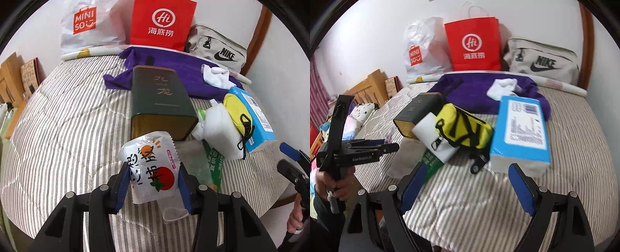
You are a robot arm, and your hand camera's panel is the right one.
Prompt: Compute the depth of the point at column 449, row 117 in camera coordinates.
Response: ~18.3 cm

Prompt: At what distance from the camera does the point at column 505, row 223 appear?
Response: ~13.3 cm

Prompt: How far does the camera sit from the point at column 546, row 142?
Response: ~15.0 cm

